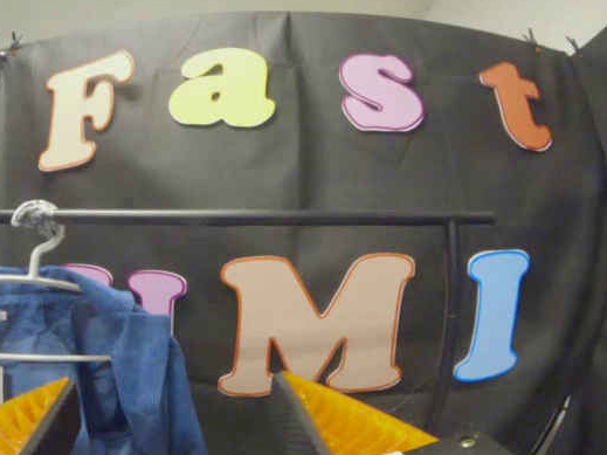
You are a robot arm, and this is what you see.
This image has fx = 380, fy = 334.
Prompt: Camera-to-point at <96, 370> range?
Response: Depth: 301mm.

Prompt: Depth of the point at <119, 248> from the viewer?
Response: Somewhere near 674mm.

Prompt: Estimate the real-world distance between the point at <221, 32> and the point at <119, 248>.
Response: Best guess: 694mm.

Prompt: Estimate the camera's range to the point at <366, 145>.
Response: Estimated at 779mm.

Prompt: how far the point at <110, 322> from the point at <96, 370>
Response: About 60mm, straight-line.

